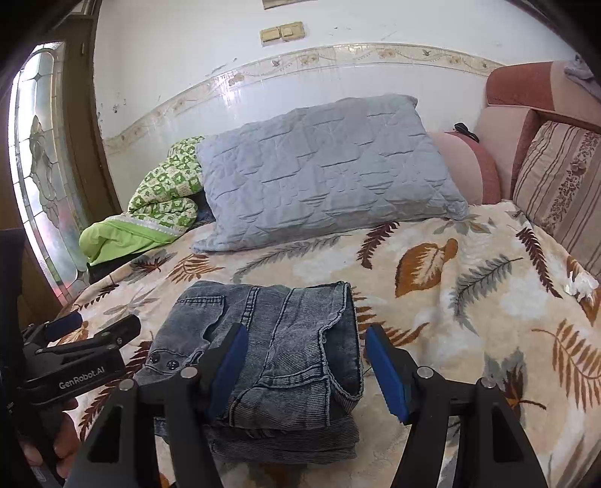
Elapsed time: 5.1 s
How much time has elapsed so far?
5.1 seconds have elapsed.
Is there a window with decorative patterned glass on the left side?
Yes, there is.
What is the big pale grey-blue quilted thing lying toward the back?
A pillow
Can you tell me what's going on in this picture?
A black gripper with blue pads is held near folded dark denim on a leaf-patterned cover, with a grey-blue pillow, a green and white patterned cloth and striped cushions behind it.
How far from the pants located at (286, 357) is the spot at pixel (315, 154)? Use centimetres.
45.0
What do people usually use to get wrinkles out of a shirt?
A clothes iron
